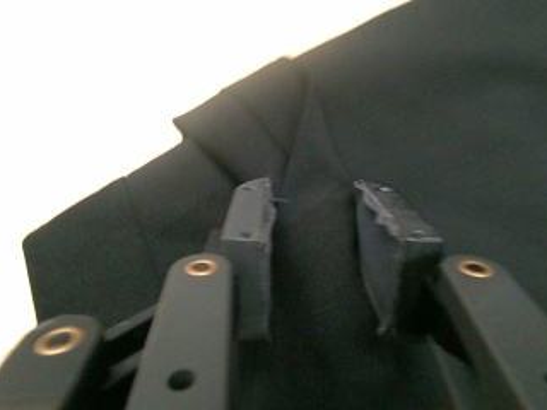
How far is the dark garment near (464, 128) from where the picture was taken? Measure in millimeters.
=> About 141 mm from the camera.
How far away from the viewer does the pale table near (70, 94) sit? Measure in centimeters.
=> Roughly 14.7 cm from the viewpoint.
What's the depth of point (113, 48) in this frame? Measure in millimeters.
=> Around 158 mm.
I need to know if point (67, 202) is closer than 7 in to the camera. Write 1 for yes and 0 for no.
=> 1
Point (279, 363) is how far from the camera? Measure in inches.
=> Approximately 3.8 in.
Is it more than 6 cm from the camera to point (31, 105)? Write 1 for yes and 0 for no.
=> 1
